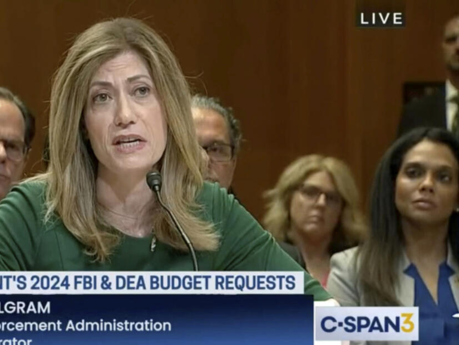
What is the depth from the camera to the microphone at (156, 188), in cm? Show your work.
Edge pixels: (150, 171), (195, 271)
Real size parallel to the image plane ≈ 19.7 cm
Size in the image = √((195 - 150)² + (271 - 171)²) = 110 px
Focal length ≈ 2390 px
Depth = focal length × real size / size in the image = 2390 × 19.7 / 110 = 428.0 cm
